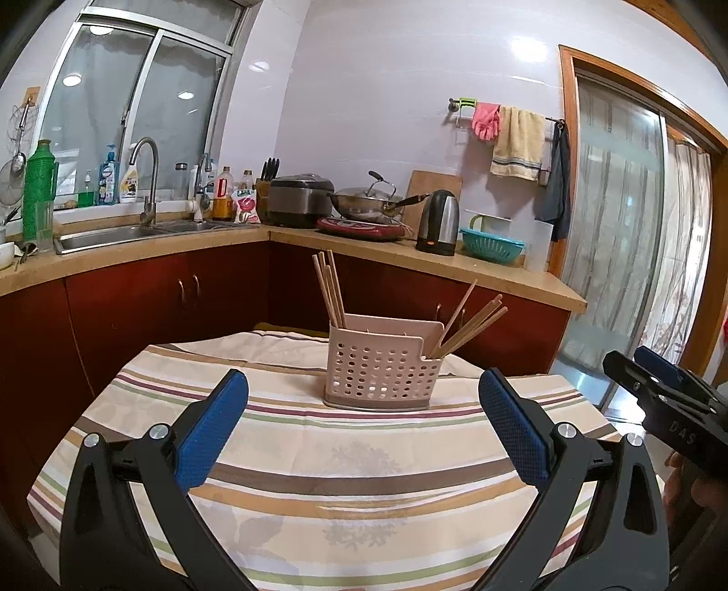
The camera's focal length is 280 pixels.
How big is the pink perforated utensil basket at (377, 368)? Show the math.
Physical span ≈ 15.7 cm
Edges: (380, 411), (388, 317)
Apparent span = sqrt((388 - 380)^2 + (411 - 317)^2) = 94 px
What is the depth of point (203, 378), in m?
0.428
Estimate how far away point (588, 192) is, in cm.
112.3
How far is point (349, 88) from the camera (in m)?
1.323
